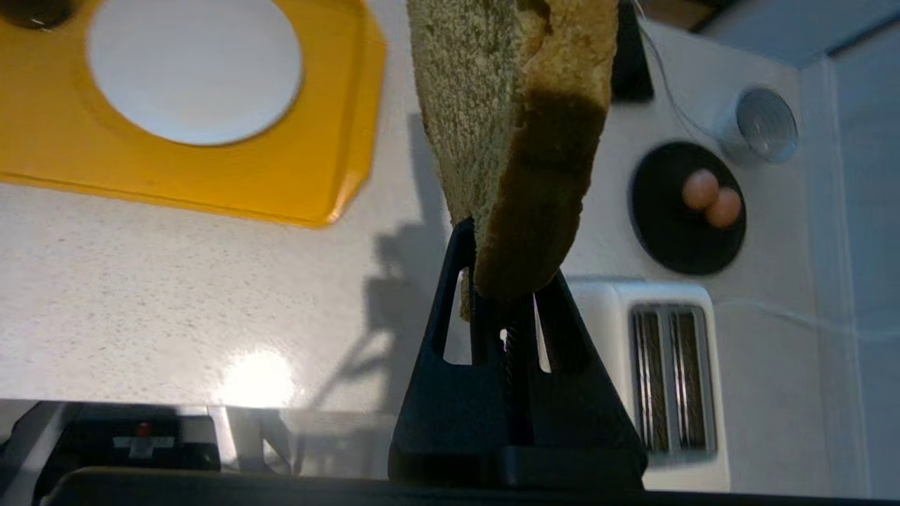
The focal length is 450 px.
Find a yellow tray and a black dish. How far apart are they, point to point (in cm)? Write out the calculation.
Yellow tray: at (210, 176), depth: about 47.2 cm
Black dish: at (661, 231), depth: about 59.1 cm
Gap across the image: about 53.2 cm
Depth gap = 59.1 - 47.2 = 11.9 cm
Straight-line distance = sqrt(gap across the image^2 + depth gap^2) = sqrt(53.2^2 + 11.9^2) = 54.5 cm
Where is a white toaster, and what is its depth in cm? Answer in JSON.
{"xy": [668, 372], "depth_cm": 42.3}
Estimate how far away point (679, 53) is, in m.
0.682
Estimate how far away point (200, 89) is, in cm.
46.7
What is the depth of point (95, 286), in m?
0.433
